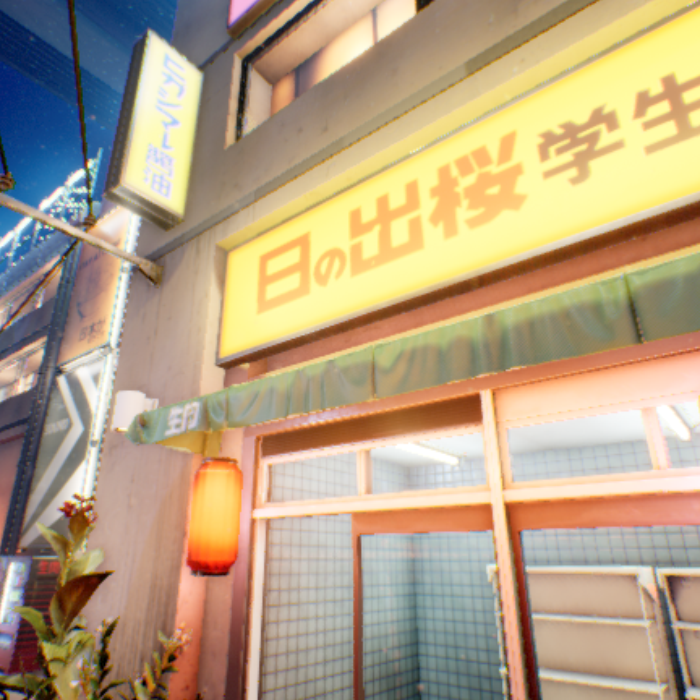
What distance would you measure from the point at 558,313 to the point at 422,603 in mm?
5426

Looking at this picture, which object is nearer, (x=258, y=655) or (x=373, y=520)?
(x=373, y=520)

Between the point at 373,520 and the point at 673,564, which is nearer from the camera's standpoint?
the point at 373,520

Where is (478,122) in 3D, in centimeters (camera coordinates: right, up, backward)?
(101, 181, -418)

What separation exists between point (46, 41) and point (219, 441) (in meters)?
27.1

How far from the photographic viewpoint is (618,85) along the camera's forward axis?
3.53 m

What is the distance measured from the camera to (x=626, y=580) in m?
5.27

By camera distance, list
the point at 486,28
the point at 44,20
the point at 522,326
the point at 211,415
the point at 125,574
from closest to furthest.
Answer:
the point at 522,326 → the point at 211,415 → the point at 486,28 → the point at 125,574 → the point at 44,20

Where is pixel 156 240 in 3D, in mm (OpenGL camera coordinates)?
(-2605, 1460, -6857)

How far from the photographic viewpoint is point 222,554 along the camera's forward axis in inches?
172

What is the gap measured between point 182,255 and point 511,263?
165 inches

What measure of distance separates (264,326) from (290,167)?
1.71 meters

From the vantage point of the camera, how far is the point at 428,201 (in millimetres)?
4257

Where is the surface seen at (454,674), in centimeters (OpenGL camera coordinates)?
(122, -385, -614)

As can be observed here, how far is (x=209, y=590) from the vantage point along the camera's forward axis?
4696mm

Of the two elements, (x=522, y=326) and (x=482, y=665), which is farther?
(x=482, y=665)

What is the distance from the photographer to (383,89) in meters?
4.85

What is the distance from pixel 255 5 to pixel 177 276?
12.2ft

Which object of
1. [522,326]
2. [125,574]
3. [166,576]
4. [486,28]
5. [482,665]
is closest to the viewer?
[522,326]

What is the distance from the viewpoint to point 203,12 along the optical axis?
8.20 metres

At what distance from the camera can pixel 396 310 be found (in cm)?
425

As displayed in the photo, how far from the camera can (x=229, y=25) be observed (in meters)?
7.07

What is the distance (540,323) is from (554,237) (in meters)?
1.28
